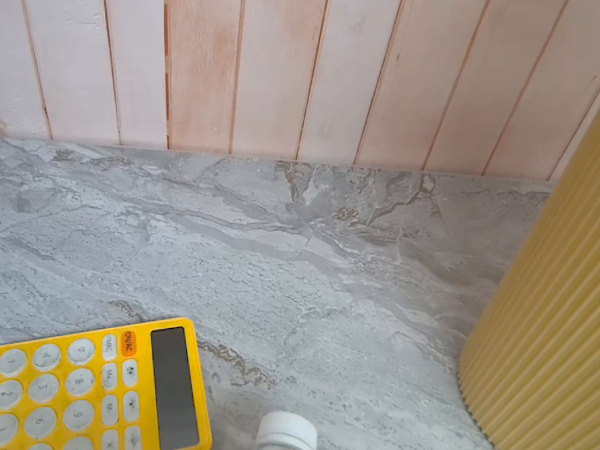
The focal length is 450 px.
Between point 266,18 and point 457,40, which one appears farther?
point 457,40

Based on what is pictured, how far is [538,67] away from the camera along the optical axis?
46.5 cm

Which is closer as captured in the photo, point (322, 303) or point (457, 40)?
point (322, 303)

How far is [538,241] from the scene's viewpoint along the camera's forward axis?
0.238m

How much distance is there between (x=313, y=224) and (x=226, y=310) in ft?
0.376

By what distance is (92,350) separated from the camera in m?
0.250

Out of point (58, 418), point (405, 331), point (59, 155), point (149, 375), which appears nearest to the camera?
point (58, 418)

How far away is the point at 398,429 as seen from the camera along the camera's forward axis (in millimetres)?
270

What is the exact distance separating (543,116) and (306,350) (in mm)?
357

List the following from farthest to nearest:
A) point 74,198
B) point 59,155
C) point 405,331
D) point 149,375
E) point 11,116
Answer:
point 11,116
point 59,155
point 74,198
point 405,331
point 149,375

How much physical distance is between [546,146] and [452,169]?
97mm

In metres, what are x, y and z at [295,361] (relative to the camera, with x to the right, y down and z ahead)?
(-0.005, 0.084, 0.290)

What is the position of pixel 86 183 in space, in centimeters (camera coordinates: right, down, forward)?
(-18.6, -3.3, 37.8)

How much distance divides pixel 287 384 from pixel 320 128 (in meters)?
0.267

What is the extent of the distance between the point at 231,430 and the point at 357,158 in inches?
12.48

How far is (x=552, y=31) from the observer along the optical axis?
0.447 m

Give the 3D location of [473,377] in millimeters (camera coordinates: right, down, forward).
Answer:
(104, 89, 285)

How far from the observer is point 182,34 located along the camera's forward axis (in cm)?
40.4

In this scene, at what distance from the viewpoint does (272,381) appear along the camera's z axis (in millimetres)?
277

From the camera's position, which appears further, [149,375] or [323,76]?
[323,76]

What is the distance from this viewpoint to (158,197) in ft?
1.248

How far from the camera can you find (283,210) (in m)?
0.396

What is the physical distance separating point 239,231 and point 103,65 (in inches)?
7.73
